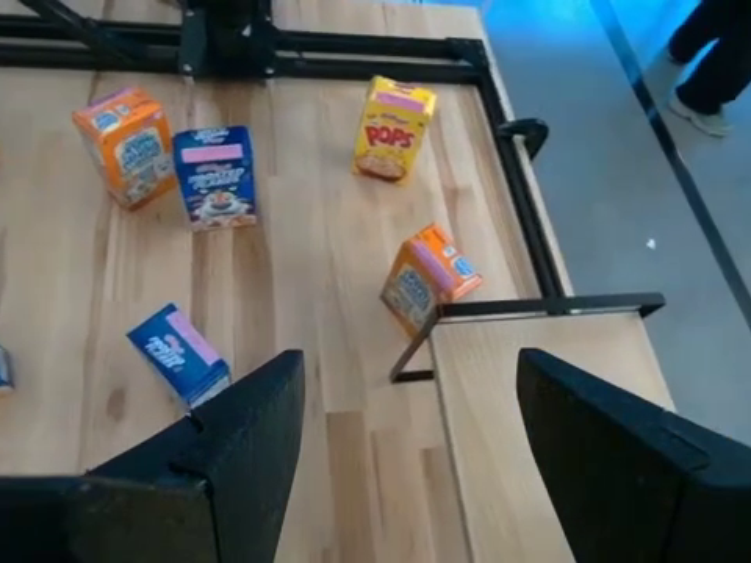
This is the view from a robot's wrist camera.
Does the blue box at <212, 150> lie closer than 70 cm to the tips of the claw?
Yes
